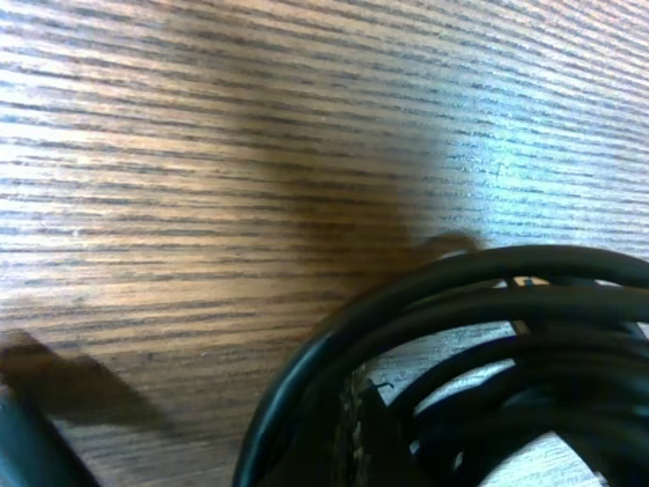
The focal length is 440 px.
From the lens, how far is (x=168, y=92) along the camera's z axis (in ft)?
0.232

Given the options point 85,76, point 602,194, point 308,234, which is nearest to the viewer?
point 85,76

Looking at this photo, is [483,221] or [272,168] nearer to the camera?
[272,168]

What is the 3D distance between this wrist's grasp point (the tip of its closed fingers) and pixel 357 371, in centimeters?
0.8

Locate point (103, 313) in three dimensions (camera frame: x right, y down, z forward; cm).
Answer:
(-3.8, 1.2, 7.9)

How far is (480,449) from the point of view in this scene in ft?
0.321

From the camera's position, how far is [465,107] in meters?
0.091

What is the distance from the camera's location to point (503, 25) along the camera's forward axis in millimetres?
88

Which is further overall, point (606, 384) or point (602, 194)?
point (602, 194)

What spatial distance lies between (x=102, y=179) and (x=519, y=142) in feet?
0.284

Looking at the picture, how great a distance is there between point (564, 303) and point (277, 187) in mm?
57

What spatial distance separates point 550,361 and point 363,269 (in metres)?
0.044

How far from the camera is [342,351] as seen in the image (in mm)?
84

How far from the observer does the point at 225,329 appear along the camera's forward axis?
0.289 ft

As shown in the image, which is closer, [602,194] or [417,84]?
[417,84]

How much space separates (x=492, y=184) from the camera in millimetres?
101

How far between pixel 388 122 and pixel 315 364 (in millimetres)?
49

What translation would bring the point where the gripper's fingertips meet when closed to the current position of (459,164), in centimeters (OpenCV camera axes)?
(2.4, -5.2, 0.0)

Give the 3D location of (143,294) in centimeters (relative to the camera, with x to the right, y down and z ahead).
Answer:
(-3.2, 0.9, 8.0)

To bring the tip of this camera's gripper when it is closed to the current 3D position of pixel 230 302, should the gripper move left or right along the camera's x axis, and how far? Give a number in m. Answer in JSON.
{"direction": "left", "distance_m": 0.024}

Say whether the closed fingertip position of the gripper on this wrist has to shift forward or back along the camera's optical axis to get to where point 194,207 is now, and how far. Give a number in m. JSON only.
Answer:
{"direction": "back", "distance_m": 0.017}

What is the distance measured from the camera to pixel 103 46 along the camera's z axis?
0.066 meters

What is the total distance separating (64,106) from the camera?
67mm

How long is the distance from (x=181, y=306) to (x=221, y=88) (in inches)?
1.56

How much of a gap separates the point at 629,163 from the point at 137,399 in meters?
0.136

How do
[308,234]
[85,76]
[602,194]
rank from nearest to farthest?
[85,76]
[308,234]
[602,194]

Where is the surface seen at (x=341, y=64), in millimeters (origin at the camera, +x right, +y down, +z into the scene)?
(3, -32, 79)
